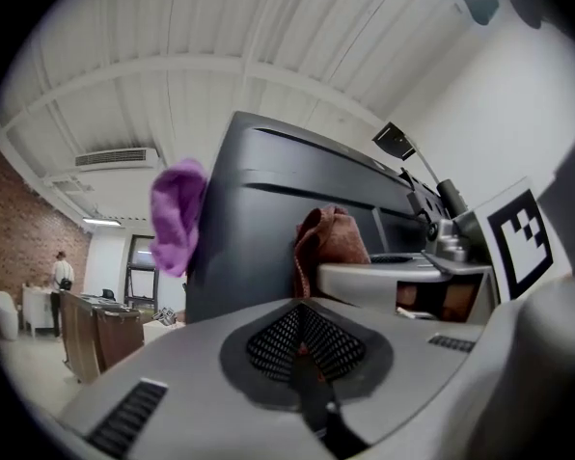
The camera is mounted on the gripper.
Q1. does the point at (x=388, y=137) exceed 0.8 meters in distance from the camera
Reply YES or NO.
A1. NO

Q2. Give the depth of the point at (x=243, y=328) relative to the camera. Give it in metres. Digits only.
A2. 0.068

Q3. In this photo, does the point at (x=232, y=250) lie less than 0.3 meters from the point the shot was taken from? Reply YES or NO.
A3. YES

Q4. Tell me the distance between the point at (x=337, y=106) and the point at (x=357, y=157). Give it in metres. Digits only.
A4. 1.447

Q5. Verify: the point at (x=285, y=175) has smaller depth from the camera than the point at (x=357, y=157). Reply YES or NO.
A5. YES

